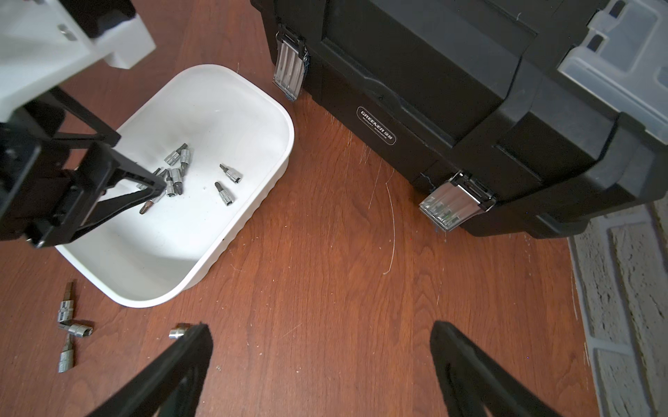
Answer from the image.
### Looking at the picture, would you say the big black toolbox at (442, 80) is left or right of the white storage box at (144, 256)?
right

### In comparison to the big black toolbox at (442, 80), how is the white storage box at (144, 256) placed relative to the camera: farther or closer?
farther

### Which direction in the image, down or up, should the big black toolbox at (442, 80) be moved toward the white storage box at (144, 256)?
down

